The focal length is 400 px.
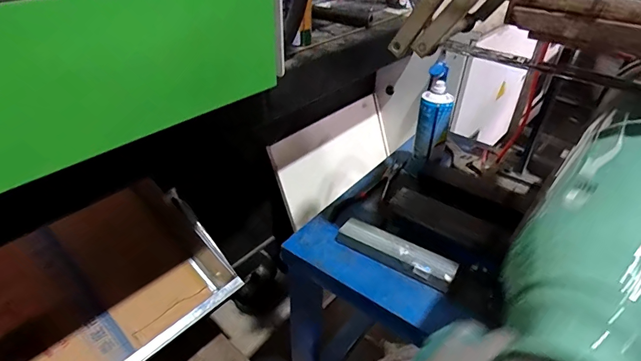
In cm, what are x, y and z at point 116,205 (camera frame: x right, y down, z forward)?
(-51.0, 6.2, 100.5)

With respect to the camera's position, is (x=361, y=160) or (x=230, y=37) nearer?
(x=230, y=37)

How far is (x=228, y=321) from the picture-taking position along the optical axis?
1332 millimetres

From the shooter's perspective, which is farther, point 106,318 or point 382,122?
point 382,122

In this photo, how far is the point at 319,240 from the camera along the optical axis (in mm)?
707

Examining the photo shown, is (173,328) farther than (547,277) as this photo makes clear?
Yes

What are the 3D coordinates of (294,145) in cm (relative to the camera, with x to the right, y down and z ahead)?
(-8.1, -10.9, 125.7)

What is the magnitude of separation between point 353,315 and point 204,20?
0.845 metres

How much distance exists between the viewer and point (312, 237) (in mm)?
713

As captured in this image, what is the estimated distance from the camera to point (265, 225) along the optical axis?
4.497 feet

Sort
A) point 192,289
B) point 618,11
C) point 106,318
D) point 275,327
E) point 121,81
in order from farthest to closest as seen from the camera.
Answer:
1. point 275,327
2. point 192,289
3. point 106,318
4. point 121,81
5. point 618,11

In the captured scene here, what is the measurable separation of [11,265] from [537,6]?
107.1cm

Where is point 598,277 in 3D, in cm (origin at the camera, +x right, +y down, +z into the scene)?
(19.8, 6.8, 28.5)

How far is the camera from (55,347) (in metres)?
0.905

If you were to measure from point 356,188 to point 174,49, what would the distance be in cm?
43.3

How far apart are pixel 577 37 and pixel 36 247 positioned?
41.74 inches

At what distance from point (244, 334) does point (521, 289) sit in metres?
1.169

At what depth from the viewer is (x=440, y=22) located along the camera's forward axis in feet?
1.407

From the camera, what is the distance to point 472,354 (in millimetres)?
289

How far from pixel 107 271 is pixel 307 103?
2.313 feet

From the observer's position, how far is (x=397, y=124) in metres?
1.598

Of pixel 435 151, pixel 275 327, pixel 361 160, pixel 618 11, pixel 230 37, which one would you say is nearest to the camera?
pixel 618 11

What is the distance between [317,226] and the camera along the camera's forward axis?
736mm
